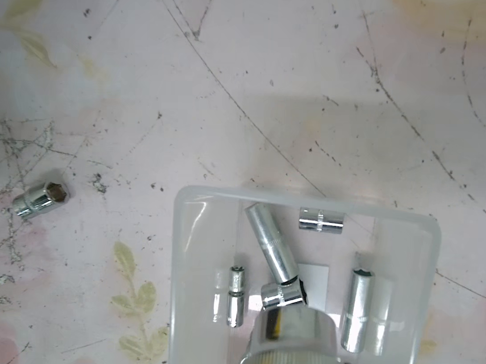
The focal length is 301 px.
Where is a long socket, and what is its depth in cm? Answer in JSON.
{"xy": [271, 250], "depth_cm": 19.1}
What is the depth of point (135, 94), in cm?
19.3
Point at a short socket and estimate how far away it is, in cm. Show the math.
Pixel: (320, 221)
Edge pixels: (298, 218), (343, 223)
Size in the image = √((343 − 298)² + (223 − 218)²) = 45 px
True size ≈ 2.8 cm
Depth = focal length × true size ÷ size in the image = 301 × 2.8 ÷ 45 = 18.7 cm
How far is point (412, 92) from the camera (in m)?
0.176
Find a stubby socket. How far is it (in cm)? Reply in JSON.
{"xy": [282, 294], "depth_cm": 20.0}
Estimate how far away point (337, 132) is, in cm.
18.4
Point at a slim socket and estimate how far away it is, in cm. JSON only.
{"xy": [235, 297], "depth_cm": 19.9}
